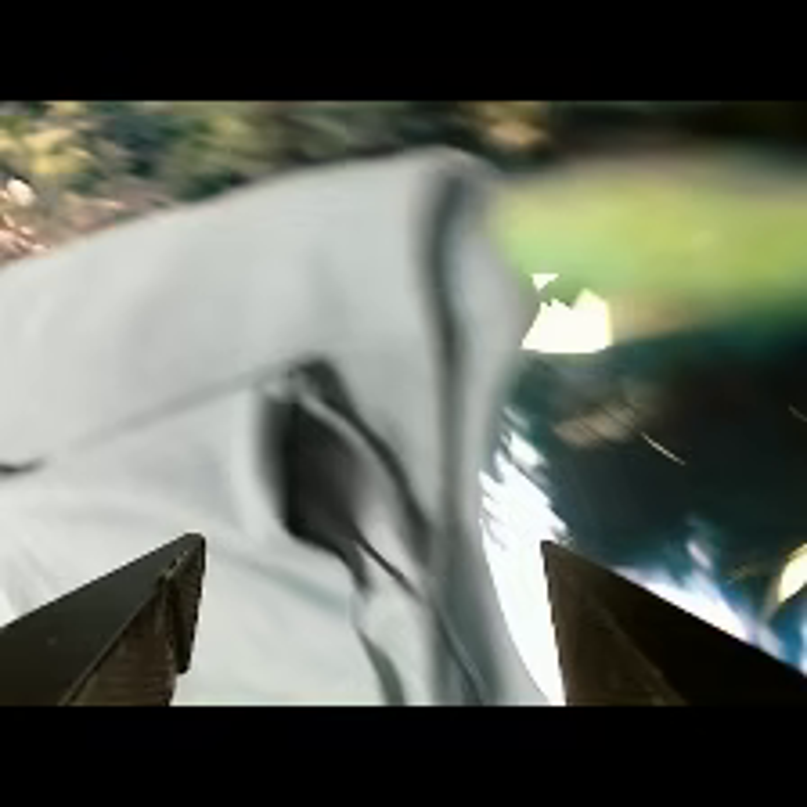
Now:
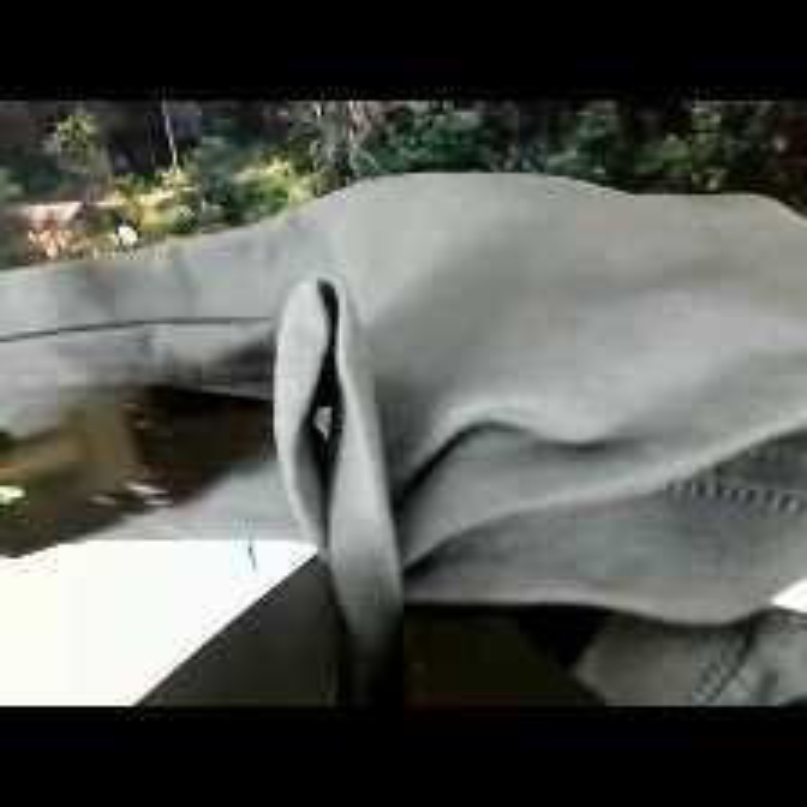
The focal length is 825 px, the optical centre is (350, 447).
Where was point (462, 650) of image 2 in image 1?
on the gripper
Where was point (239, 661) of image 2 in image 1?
on the gripper
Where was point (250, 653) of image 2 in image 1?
on the gripper
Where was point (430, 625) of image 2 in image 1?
on the gripper
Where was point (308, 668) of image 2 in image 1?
on the gripper
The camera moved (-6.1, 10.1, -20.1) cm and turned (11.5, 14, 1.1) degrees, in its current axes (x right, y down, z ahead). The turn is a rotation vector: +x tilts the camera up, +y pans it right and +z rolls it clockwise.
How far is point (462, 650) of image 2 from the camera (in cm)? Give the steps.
Same point in image 1: it moves with the camera, so can't triangulate
Estimated depth ≈ 11.4 cm
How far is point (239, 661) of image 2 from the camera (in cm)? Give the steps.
Same point in image 1: it moves with the camera, so can't triangulate
Estimated depth ≈ 10.8 cm
